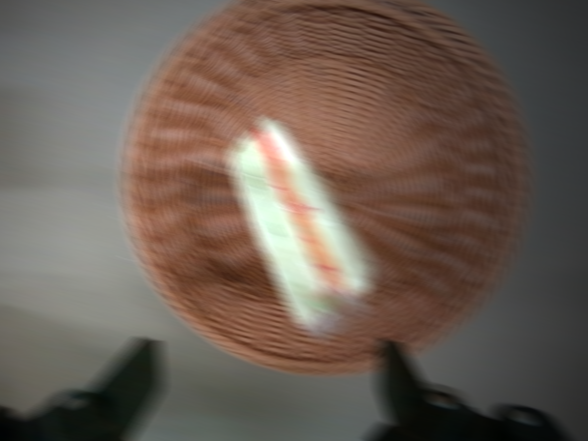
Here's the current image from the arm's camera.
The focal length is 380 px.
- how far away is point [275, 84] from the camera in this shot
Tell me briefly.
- About 29.2 centimetres.
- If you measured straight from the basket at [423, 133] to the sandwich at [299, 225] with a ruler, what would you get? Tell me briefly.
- About 13.8 centimetres, straight-line.
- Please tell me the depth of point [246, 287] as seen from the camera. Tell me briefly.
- Depth: 34.2 centimetres.
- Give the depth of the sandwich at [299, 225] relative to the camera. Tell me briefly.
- Around 23.1 centimetres.
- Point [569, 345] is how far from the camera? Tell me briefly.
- Looks like 35.7 centimetres.
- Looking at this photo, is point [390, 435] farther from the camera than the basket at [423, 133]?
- no
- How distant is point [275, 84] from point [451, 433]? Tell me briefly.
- Best guess: 26.1 centimetres.
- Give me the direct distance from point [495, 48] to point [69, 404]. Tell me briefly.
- About 34.1 centimetres.
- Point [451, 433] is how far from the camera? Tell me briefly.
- Around 9.1 centimetres.
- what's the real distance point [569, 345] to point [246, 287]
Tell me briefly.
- Straight line: 31.8 centimetres.
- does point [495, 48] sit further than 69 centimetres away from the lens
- no
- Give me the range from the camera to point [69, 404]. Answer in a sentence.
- That's 10.3 centimetres.
